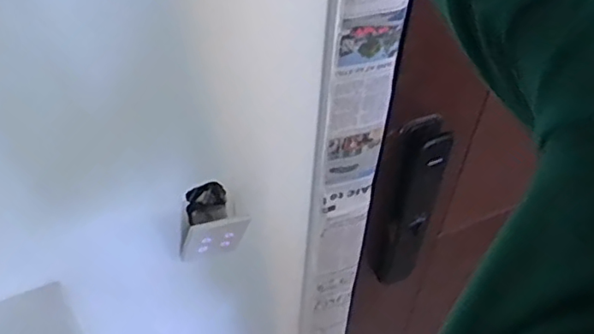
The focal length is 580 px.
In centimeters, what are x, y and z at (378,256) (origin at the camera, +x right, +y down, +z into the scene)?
(16.4, 17.9, 115.3)

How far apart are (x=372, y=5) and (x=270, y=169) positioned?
0.355m

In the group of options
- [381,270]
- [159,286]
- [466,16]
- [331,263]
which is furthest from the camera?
[381,270]

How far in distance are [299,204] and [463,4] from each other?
739 mm

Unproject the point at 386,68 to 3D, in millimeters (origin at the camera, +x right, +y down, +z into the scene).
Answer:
(120, -132, 772)

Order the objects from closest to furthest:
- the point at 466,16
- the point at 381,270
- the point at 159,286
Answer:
the point at 466,16, the point at 159,286, the point at 381,270

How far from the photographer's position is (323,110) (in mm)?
799

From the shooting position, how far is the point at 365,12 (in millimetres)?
690

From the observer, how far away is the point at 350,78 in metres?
0.762

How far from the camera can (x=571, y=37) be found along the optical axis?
0.227 m

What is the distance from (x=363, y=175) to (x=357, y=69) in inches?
8.67

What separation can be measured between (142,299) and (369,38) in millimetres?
543

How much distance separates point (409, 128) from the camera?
92.7cm

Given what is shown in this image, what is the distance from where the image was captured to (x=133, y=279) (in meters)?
0.879

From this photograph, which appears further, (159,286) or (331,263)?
(331,263)

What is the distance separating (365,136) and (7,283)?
51.6 centimetres

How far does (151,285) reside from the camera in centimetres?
91.1

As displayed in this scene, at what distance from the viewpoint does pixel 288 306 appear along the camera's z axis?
1.227m

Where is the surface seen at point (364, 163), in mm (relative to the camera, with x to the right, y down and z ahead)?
(105, -6, 894)

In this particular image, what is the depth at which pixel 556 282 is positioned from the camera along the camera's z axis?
253 mm

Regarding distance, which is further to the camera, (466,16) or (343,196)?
(343,196)
